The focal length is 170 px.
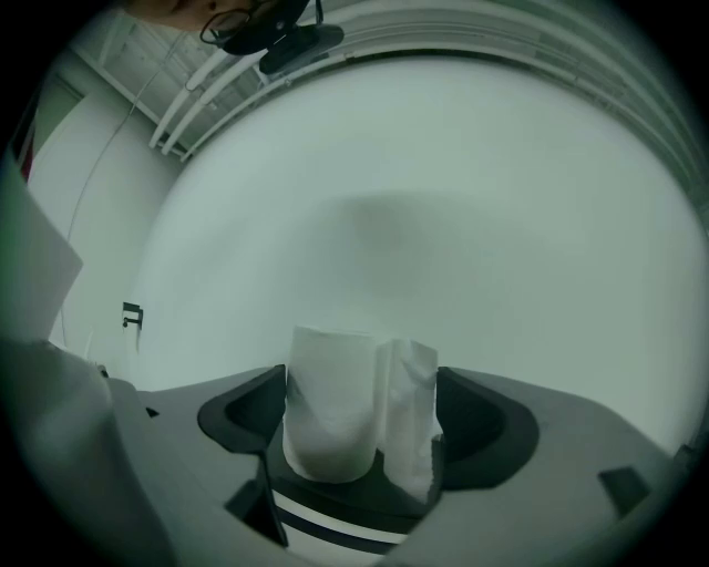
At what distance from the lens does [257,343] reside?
195 mm

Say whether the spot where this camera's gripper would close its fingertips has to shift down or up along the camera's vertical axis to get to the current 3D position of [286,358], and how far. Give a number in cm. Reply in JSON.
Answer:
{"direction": "down", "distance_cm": 3.5}

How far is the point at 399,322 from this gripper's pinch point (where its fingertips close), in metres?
0.071

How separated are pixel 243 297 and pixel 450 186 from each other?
0.319 meters

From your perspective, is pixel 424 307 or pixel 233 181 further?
pixel 233 181

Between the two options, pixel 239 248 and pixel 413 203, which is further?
pixel 239 248

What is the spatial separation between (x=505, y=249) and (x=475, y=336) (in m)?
0.097

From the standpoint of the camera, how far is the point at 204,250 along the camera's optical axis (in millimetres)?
285

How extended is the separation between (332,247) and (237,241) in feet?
0.633

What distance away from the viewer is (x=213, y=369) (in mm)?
211

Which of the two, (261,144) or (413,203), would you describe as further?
(261,144)

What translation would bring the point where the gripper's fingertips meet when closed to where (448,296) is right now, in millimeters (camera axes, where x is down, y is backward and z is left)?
(-41, -42, -96)

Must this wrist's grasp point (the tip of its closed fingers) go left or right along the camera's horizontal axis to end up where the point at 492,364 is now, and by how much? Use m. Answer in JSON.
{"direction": "right", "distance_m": 0.134}

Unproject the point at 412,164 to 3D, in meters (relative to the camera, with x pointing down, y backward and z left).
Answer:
(-0.164, -0.196, -0.079)

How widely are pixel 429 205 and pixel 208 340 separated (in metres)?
0.393

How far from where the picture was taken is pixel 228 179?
1.119 feet

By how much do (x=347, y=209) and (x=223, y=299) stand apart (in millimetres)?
243

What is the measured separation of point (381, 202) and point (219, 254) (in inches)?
11.90

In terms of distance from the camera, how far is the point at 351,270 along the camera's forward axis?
181 millimetres

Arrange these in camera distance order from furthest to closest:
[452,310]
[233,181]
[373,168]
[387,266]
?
[233,181] > [373,168] > [387,266] > [452,310]

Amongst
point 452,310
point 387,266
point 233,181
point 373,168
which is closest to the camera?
point 452,310

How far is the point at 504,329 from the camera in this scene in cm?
12.5

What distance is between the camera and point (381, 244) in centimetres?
17.9

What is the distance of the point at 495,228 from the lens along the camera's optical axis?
5.80 inches

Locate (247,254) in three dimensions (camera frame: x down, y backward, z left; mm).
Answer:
(-47, -238, 172)

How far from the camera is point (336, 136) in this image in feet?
0.854

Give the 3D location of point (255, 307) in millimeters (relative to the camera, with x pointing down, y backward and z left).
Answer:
(33, -208, 137)
